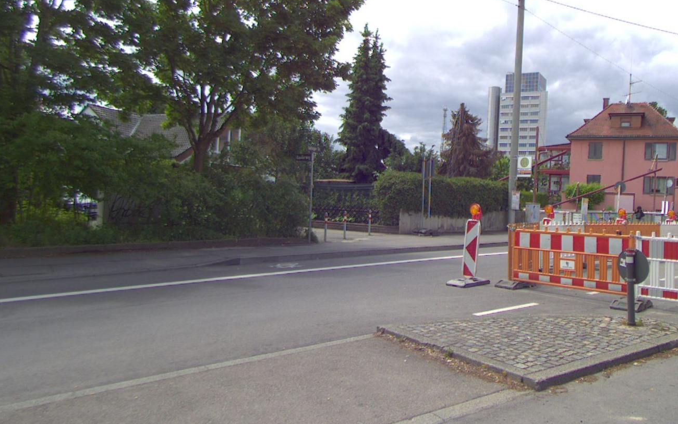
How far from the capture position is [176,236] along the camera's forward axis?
1370cm

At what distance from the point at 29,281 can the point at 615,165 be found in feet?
151

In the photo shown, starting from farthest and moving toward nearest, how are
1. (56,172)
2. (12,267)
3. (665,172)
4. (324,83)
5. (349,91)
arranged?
(665,172) → (349,91) → (324,83) → (56,172) → (12,267)

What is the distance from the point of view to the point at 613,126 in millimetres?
43994

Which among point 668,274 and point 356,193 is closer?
point 668,274

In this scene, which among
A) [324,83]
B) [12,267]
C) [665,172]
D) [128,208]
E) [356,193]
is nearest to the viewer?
[12,267]

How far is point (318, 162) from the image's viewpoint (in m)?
27.0

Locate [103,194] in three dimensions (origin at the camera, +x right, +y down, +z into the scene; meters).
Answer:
(-6.60, -0.48, 15.32)

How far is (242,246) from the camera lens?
13493mm

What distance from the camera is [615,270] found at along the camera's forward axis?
19.4ft

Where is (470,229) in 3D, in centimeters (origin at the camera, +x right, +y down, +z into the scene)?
(248, 32, 947)

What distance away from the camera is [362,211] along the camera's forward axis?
73.4 feet

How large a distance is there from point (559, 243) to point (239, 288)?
534cm

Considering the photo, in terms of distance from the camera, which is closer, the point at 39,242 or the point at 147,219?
the point at 39,242

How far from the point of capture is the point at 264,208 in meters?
15.2

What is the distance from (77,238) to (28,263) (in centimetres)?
186

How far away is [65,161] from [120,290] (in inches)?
175

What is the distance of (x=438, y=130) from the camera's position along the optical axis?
2683 cm

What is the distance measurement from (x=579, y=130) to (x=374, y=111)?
91.9 feet

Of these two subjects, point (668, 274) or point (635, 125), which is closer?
point (668, 274)

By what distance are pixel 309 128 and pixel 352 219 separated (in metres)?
7.08

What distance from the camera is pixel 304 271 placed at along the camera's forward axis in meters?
10.3

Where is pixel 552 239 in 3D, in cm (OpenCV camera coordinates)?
(366, 46, 847)
